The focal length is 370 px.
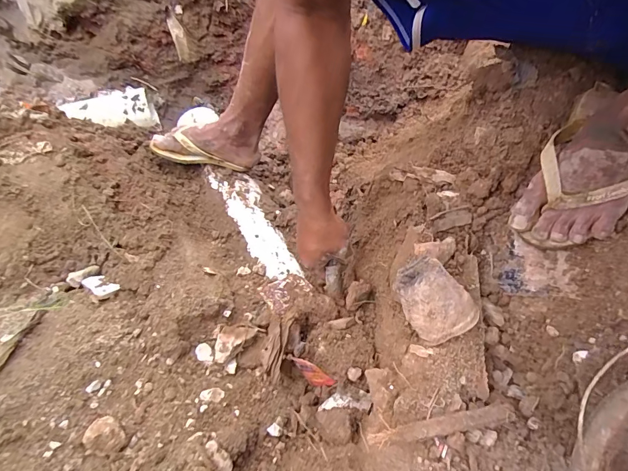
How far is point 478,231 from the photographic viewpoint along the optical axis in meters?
0.500

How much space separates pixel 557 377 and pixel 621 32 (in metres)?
0.373

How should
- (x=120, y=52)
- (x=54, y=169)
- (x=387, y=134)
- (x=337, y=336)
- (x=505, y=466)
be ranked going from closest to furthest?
(x=505, y=466)
(x=337, y=336)
(x=54, y=169)
(x=387, y=134)
(x=120, y=52)

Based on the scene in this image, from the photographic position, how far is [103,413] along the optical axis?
1.375ft

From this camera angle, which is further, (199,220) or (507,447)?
(199,220)

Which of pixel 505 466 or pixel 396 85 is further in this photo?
pixel 396 85

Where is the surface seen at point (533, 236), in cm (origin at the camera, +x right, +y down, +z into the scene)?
(27.1, 0.1, 45.4)

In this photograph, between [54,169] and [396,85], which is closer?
[54,169]

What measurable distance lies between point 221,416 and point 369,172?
0.498 meters

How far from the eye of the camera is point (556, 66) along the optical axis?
502 mm

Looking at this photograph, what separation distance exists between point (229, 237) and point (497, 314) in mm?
500

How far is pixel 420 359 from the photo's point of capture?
1.384 feet

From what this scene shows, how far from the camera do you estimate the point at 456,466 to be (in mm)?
350

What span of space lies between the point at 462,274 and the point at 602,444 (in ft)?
0.738

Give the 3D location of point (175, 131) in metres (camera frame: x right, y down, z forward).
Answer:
(-0.311, -0.234, 0.825)

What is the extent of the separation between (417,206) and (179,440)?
0.418 meters

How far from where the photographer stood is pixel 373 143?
0.824 metres

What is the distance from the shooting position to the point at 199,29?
38.17 inches

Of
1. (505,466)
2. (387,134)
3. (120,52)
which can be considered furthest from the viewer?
(120,52)

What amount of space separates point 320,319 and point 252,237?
26.7 centimetres

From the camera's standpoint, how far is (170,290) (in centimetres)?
54.8

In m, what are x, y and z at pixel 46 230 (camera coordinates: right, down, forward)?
(-0.431, -0.009, 0.594)

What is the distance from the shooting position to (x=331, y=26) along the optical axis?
407mm
